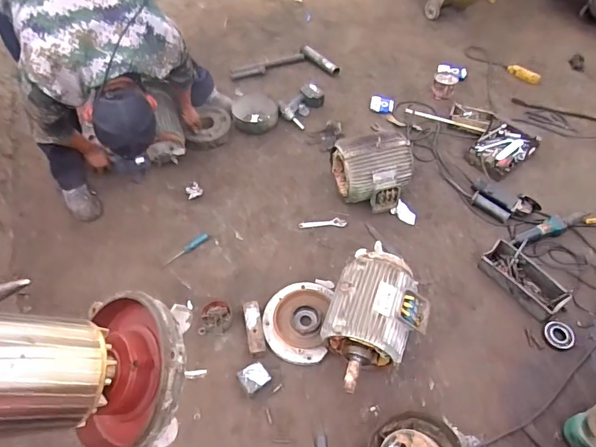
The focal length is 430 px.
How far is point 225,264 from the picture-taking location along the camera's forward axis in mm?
1652

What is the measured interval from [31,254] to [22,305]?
0.206 m

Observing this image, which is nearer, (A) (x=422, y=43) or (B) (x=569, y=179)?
(B) (x=569, y=179)

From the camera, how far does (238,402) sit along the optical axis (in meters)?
1.343

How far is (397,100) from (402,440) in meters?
1.568

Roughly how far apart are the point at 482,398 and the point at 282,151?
126.5 centimetres

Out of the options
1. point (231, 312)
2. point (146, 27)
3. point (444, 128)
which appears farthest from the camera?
point (444, 128)

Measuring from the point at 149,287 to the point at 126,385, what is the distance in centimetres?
105.5

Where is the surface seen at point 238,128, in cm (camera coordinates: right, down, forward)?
(-27.2, -44.4, 202.8)

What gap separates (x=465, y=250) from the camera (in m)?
1.613

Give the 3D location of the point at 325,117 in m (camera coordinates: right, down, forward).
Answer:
(0.134, -0.515, 2.079)

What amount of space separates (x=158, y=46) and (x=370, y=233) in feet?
3.228

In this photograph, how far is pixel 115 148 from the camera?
4.235 feet

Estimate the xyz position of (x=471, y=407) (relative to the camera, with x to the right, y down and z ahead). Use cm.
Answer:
(53.0, 56.4, 129.1)

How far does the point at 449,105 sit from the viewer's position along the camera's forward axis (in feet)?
6.830

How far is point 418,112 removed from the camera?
2.028 meters

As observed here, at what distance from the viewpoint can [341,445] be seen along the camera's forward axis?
129.0 cm

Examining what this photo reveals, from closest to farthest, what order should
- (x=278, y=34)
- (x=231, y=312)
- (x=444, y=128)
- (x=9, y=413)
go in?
(x=9, y=413)
(x=231, y=312)
(x=444, y=128)
(x=278, y=34)

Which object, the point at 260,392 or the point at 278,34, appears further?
the point at 278,34

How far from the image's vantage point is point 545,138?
6.712ft

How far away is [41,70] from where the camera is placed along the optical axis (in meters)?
1.197

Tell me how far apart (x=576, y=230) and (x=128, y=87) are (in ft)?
5.587

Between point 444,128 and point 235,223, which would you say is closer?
point 235,223
